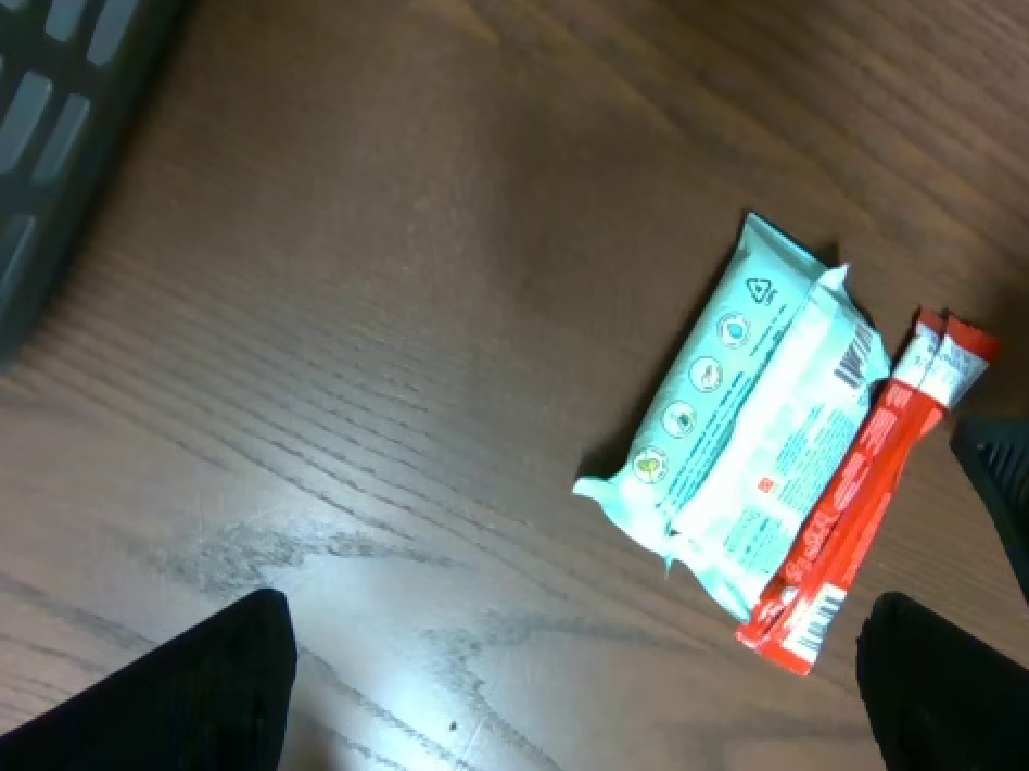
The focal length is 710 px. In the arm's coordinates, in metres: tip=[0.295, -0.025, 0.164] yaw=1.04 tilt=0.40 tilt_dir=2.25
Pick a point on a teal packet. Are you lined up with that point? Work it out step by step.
Teal packet: at (763, 402)
Going straight down, the gripper lands at: (501, 431)
Gap right in the image ≈ 0.092 m
Gap up in the image ≈ 0.012 m
Image right, in the arm's axes = (cos(yaw), sin(yaw)) = (cos(1.04), sin(1.04)) = (0.506, 0.862)
Image up, in the arm's axes = (-sin(yaw), cos(yaw)) = (-0.862, 0.506)
Move = gap right × image right + gap up × image up = 0.092 × (0.506, 0.862) + 0.012 × (-0.862, 0.506) = (0.036, 0.085) m
Target = tip + move = (0.295, -0.025) + (0.036, 0.085) = (0.331, 0.060) m
Length of the move = √(0.036² + 0.085²) = 0.092 m
Lined up (within 0.02 m)? 0.092 ≥ 0.02, so no
